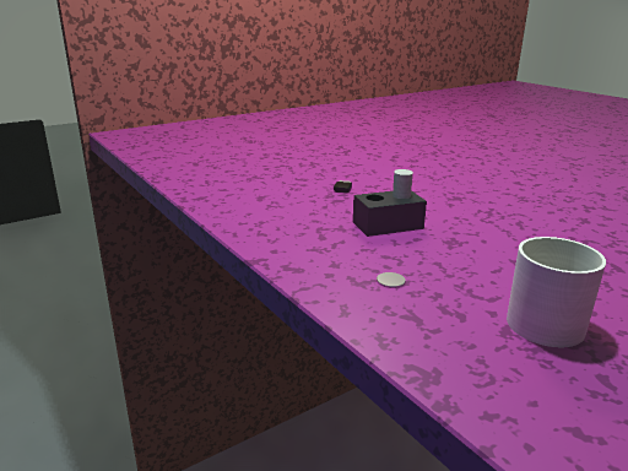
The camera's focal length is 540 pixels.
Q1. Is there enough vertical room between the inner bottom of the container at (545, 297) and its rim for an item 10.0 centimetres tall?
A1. nope

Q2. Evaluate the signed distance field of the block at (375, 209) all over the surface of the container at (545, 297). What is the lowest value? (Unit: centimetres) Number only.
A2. 15.6

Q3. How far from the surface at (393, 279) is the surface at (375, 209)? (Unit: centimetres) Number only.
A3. 9.7

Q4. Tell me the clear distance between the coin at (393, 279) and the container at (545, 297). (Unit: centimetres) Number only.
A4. 8.5

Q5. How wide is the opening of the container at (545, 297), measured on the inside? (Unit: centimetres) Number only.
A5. 5.2

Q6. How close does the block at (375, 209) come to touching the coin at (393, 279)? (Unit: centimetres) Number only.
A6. 7.9

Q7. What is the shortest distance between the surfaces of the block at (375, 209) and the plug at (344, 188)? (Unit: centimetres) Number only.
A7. 8.3

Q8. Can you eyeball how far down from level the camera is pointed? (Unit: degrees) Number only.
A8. 25

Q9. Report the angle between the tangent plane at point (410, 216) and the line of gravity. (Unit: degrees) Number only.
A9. 0

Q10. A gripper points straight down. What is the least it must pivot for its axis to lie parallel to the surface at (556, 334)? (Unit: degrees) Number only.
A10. 1

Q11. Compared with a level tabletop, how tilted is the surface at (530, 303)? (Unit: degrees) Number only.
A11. 89

